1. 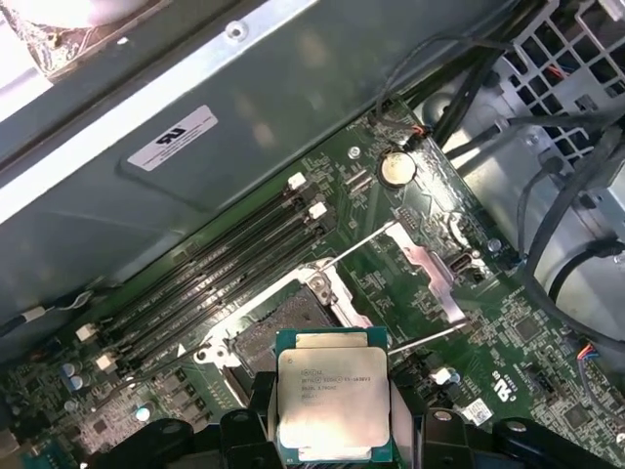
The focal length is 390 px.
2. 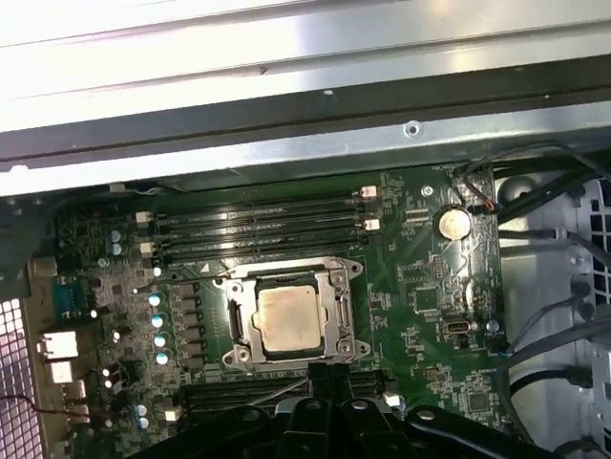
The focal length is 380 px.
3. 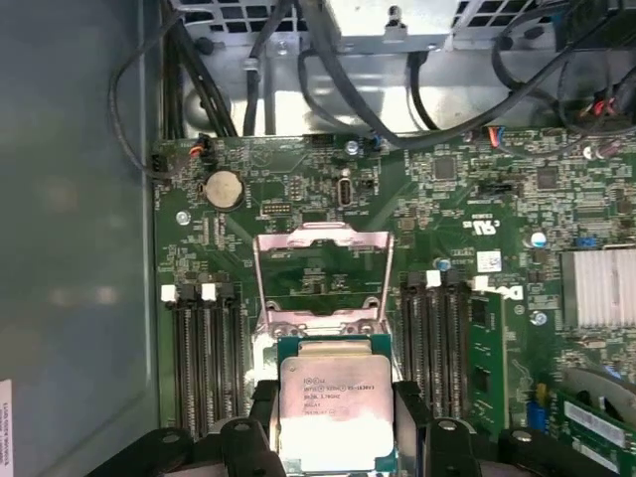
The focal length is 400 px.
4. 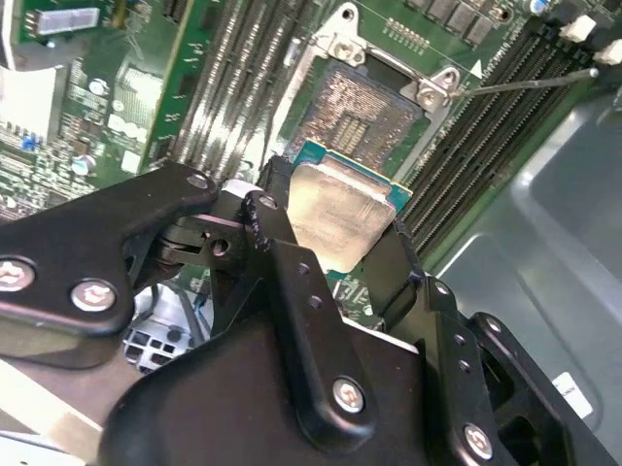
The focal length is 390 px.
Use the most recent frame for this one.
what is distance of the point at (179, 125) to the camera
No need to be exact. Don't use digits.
One hundred eighty-eight millimetres

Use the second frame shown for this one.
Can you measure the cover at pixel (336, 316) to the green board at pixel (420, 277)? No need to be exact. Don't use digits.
Sixty-two millimetres

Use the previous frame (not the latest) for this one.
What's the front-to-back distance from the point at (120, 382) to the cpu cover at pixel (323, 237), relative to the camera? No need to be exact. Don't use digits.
Thirty-five millimetres

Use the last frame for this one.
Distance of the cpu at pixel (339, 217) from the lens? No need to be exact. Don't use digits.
One hundred forty-four millimetres

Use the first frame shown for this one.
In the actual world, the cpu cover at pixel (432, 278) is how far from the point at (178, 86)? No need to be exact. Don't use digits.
One hundred eighty-six millimetres

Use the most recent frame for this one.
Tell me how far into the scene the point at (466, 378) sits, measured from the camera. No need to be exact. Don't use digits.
Eighty-one millimetres

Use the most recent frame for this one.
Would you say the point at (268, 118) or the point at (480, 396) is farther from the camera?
The point at (268, 118)

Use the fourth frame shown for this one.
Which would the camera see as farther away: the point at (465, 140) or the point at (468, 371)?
The point at (465, 140)

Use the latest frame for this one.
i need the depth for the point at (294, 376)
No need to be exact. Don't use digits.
Sixty-five millimetres

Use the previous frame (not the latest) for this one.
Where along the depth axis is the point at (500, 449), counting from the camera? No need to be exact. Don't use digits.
One hundred six millimetres

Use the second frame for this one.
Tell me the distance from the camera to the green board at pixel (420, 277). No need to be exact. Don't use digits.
Two hundred fifty-three millimetres

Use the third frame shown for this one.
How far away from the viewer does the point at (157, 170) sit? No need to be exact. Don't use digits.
Two hundred eleven millimetres

